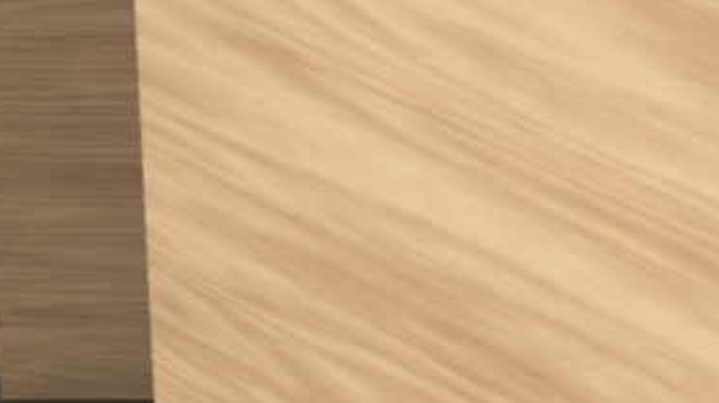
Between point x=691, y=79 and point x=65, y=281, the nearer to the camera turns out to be point x=691, y=79.
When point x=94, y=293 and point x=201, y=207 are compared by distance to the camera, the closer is point x=201, y=207.
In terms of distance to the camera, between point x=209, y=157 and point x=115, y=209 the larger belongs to point x=115, y=209.
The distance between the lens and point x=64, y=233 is 33 inches.
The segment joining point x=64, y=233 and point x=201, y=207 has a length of 17 inches.
